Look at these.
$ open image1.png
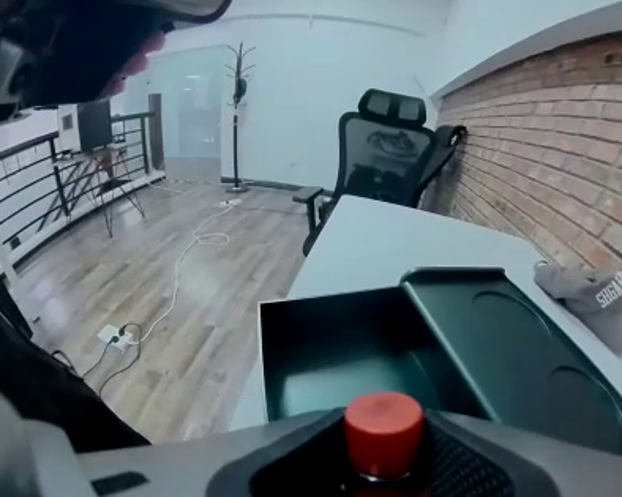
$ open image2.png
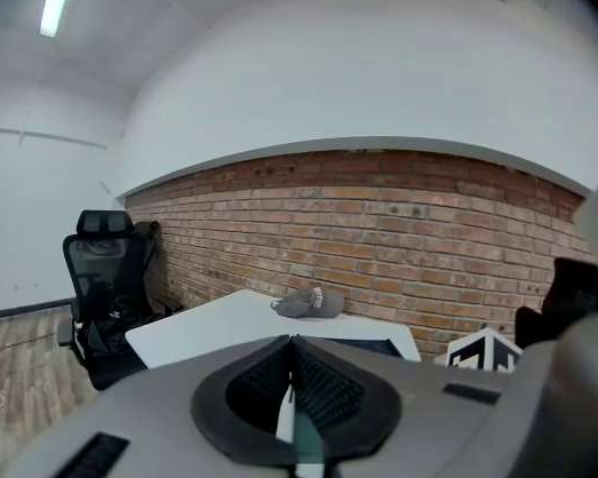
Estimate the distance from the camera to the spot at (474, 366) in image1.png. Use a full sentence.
In camera coordinates, the spot at (474, 366) in image1.png has a depth of 4.7 in.

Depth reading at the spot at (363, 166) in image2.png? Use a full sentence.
The distance between the lens and the spot at (363, 166) in image2.png is 26.6 in.

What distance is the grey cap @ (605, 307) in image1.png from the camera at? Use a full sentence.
The distance from the camera to the grey cap @ (605, 307) in image1.png is 7.1 in.

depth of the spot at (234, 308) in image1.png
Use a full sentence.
Seen from the camera, the spot at (234, 308) in image1.png lies at a depth of 53.8 in.

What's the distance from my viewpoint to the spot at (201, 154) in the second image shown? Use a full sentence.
Relative to the camera, the spot at (201, 154) in the second image shown sits at a depth of 33.2 in.

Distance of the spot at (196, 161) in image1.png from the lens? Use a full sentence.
The distance between the camera and the spot at (196, 161) in image1.png comes out to 140.8 in.

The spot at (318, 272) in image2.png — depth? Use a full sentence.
The depth of the spot at (318, 272) in image2.png is 29.3 in.

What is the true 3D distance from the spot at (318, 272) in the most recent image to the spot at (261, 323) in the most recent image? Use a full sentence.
Taking depth into account, the spot at (318, 272) in the most recent image and the spot at (261, 323) in the most recent image are 12.7 in apart.

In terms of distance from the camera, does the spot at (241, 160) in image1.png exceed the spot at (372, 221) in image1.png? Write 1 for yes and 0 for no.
1

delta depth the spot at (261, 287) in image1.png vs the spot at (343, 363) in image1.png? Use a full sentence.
The offset in depth of the spot at (261, 287) in image1.png relative to the spot at (343, 363) in image1.png is 52.4 in.

